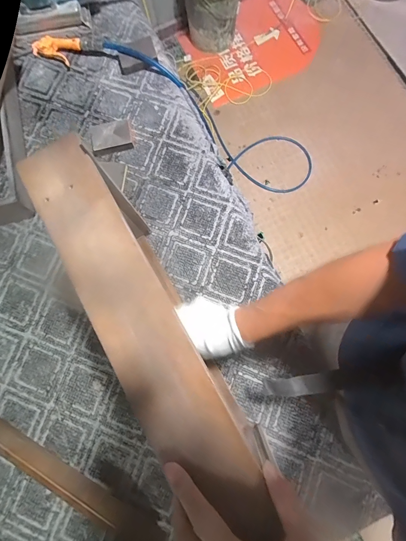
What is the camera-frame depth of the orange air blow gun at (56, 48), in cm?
75.2
